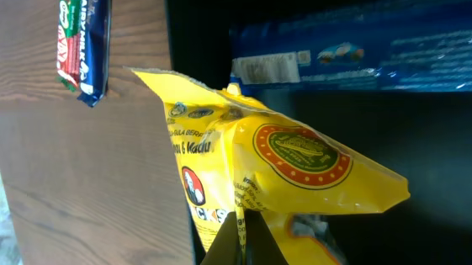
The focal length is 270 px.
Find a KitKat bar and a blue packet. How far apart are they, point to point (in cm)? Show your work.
KitKat bar: at (69, 48), depth: about 31.6 cm
Blue packet: at (421, 42), depth: about 11.4 cm
Difference in the image plane: about 28.2 cm
Depth difference = 31.6 - 11.4 = 20.2 cm
Straight-line distance = sqrt(difference in the image plane^2 + depth difference^2) = sqrt(28.2^2 + 20.2^2) = 34.7 cm
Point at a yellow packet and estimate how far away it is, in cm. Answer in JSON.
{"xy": [260, 163], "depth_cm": 9.0}
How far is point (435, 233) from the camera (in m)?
0.158
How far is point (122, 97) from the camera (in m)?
0.304
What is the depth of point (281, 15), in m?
0.152
